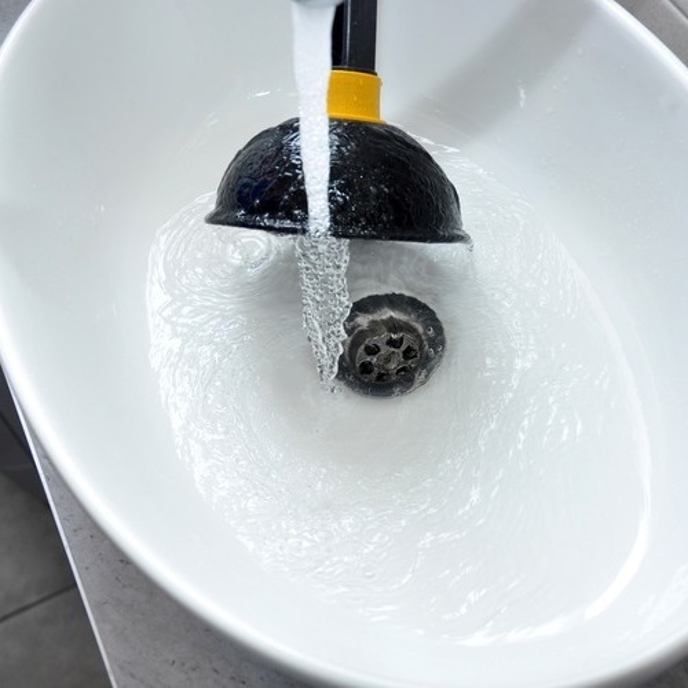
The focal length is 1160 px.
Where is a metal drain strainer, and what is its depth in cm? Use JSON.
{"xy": [390, 346], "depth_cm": 71.3}
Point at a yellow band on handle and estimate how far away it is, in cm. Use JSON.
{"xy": [354, 95], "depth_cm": 65.2}
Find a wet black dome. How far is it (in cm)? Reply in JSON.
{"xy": [355, 193], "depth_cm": 61.8}
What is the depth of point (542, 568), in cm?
64.6
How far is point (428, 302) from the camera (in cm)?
74.0
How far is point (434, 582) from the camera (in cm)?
63.6
